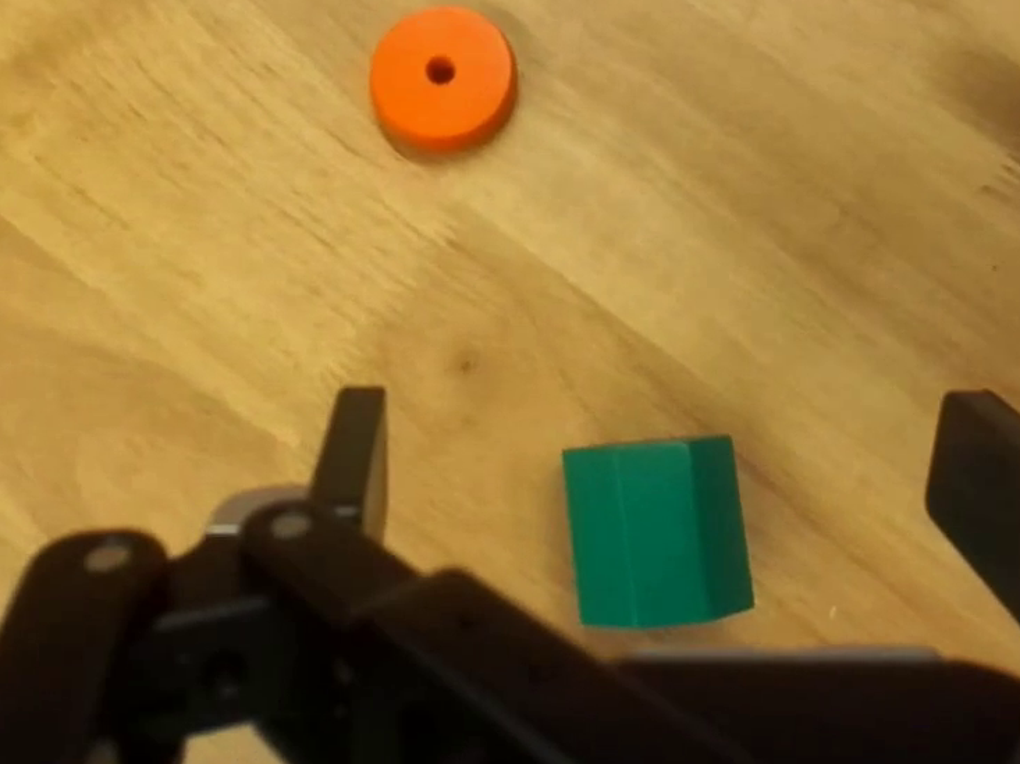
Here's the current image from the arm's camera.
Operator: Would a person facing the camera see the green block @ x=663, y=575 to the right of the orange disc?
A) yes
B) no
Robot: B
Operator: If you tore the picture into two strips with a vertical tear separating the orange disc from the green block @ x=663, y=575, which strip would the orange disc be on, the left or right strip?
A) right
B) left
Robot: B
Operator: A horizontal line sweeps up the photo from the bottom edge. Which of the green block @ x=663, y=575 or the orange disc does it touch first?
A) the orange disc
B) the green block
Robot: B
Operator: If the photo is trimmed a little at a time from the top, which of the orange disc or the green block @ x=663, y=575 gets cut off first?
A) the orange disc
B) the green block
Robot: A
